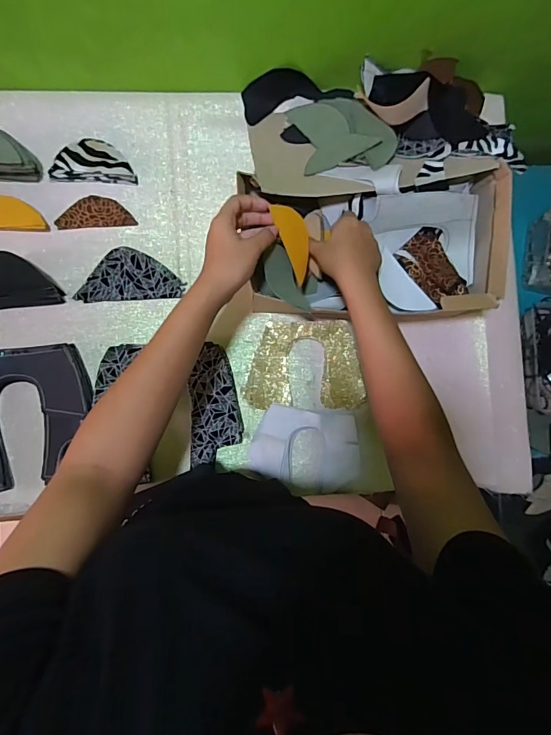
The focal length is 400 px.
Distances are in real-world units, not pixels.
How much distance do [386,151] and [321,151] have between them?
0.292ft

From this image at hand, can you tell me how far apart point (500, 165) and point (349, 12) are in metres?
0.262

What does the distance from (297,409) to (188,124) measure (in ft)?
1.478

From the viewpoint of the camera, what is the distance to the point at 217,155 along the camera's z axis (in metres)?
0.599

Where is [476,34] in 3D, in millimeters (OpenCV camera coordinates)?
(262, -434, 525)

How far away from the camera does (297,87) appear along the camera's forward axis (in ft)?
1.954

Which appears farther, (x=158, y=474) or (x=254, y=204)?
(x=158, y=474)

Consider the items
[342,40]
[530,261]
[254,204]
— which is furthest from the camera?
[530,261]

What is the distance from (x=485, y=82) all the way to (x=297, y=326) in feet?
1.552

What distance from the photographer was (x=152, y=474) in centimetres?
56.2

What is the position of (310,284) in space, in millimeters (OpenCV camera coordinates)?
(50, -120, 578)

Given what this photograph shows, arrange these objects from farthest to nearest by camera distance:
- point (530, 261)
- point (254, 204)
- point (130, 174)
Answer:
point (530, 261), point (130, 174), point (254, 204)

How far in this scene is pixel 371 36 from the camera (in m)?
0.521

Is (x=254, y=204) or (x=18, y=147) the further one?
(x=18, y=147)

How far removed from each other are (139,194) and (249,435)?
0.385m

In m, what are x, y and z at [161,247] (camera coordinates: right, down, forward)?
(-0.166, -0.175, 0.585)

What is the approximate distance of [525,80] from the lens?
621mm

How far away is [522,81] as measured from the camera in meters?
0.622

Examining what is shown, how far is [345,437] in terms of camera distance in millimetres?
586

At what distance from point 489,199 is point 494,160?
0.051 metres

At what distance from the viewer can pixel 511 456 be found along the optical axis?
0.609m

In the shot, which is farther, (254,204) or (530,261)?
(530,261)

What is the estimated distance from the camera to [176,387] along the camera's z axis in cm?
39.6
